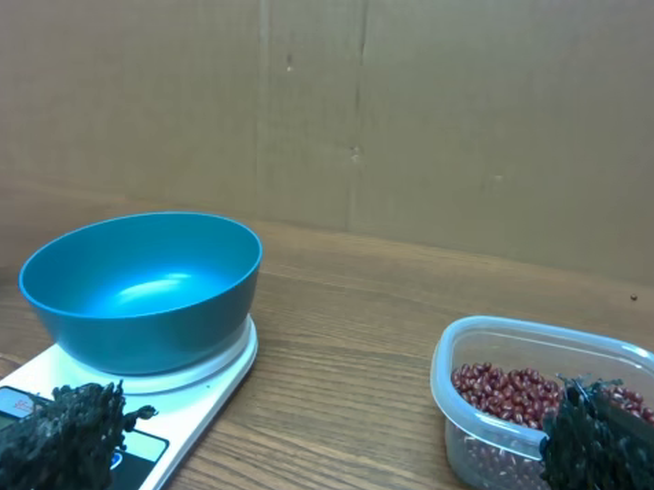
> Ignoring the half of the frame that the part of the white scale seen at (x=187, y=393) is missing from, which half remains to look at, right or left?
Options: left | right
left
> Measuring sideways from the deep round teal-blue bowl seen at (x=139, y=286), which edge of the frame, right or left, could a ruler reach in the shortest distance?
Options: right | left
left
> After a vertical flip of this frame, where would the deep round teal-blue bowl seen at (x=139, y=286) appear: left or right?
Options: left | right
left
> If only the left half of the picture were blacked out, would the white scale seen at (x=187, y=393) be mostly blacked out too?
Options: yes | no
yes
